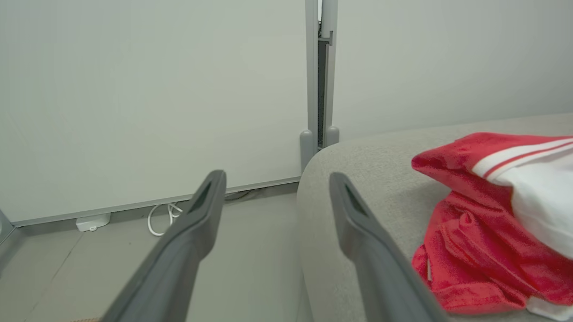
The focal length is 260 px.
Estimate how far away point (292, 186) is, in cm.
95.3
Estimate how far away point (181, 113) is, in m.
0.689
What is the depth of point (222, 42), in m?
0.617
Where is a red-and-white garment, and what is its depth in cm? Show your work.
Location: (520, 249)
Edges: (519, 135), (519, 308)
Apparent span = 308 - 135 = 173 px
Actual span: about 13.8 cm
Depth = focal length * actual span / apparent span = 260 * 13.8 / 173 = 20.7 cm
